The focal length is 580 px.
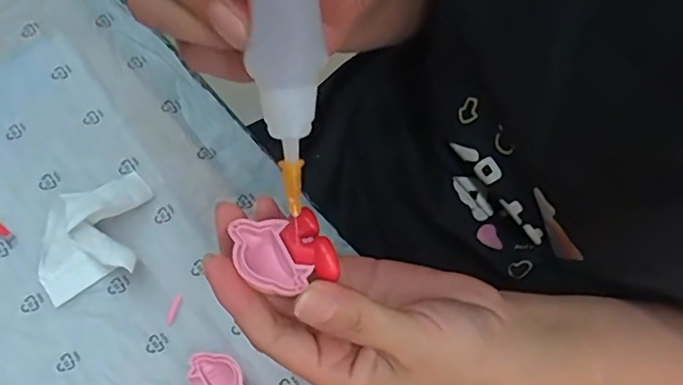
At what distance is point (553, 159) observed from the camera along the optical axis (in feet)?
0.927

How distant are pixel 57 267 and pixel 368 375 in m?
0.180

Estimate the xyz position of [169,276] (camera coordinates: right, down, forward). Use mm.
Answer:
(-92, 45, 297)

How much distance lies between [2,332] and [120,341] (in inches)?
2.53

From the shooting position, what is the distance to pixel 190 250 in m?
0.305

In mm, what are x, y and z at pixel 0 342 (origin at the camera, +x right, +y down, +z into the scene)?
(-178, 78, 282)

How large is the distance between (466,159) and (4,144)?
26.7 cm

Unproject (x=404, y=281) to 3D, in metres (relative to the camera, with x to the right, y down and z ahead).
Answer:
(0.027, 0.040, 0.257)

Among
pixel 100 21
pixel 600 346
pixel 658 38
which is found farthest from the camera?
pixel 100 21

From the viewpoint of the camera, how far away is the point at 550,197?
0.293m

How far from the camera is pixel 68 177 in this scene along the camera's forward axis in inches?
12.61

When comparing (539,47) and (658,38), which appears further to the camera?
(539,47)

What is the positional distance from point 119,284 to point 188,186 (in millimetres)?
66

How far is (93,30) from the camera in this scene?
366 mm

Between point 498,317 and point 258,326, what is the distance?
0.103 m

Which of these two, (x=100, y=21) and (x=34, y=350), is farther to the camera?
(x=100, y=21)

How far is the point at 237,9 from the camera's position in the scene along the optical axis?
0.495ft

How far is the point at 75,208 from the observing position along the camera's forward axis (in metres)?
0.290

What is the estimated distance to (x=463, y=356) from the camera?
0.718 feet

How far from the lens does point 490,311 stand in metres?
0.244

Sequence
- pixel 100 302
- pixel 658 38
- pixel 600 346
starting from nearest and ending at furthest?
1. pixel 658 38
2. pixel 600 346
3. pixel 100 302

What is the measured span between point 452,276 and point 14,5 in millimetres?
316
